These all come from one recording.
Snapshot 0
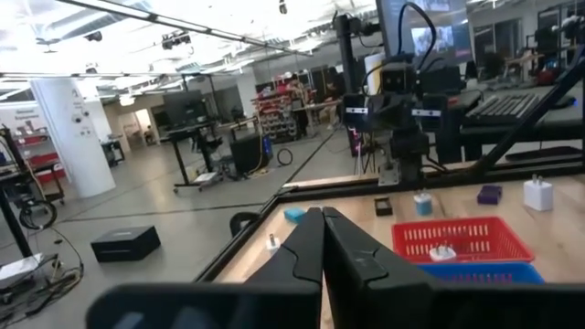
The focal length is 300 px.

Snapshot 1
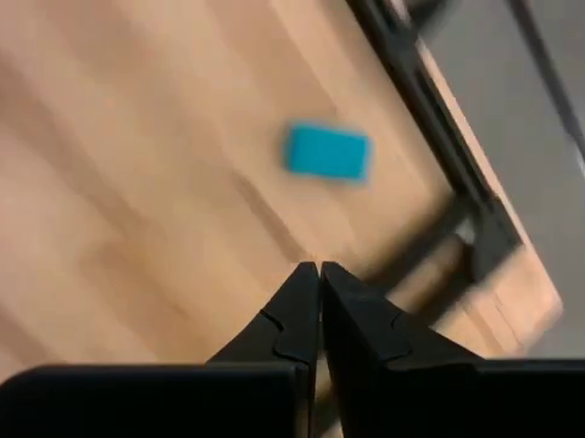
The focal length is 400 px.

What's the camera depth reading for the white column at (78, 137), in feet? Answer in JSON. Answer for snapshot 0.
{"result_ft": 15.2}
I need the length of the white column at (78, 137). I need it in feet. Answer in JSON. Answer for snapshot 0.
{"result_ft": 6.2}
